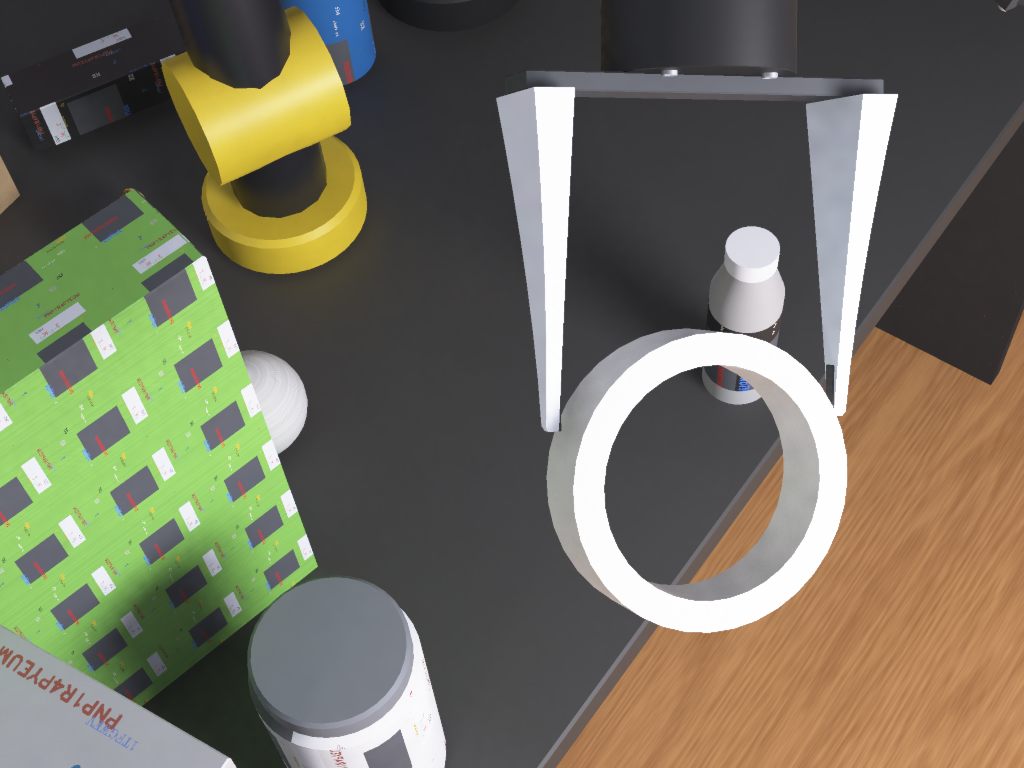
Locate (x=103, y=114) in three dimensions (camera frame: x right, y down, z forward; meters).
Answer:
(-0.295, -0.195, 1.082)

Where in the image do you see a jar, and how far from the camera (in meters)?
(343, 679), 0.685 meters

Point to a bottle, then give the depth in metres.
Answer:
[744, 304], 0.849 metres

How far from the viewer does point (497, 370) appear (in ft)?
3.13

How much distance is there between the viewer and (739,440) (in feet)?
3.00

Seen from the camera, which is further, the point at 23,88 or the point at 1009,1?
the point at 23,88

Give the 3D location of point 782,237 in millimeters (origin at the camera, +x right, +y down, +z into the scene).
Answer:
(180, -98, 1000)

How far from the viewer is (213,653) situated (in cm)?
85.7

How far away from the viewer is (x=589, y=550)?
465 millimetres

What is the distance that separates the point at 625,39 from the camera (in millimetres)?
456

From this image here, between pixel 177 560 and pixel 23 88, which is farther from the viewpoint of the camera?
pixel 23 88

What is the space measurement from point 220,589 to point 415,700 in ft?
0.55

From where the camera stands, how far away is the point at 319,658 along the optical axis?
0.69 meters

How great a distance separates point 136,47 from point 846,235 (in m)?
0.73

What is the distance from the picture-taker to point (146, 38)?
108.4cm

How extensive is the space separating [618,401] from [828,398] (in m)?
0.08

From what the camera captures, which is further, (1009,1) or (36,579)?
(36,579)

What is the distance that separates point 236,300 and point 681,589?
56.9cm

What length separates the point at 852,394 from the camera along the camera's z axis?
1.66 m
